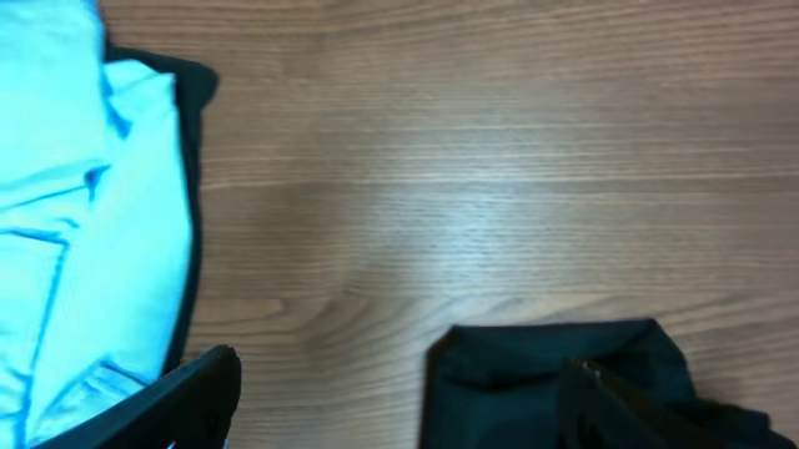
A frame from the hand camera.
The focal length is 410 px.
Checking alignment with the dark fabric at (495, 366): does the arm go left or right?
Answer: Right.
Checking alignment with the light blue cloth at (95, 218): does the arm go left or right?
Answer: Left.
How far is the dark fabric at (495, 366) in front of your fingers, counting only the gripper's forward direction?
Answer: Around 0.162 metres.
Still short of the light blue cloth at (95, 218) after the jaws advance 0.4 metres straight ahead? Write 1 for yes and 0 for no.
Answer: 0
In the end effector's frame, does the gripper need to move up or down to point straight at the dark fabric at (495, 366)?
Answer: Down.
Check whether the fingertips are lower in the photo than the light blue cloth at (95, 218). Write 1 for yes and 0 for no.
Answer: 1.
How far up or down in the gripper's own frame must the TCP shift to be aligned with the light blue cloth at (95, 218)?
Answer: 0.048 metres down.
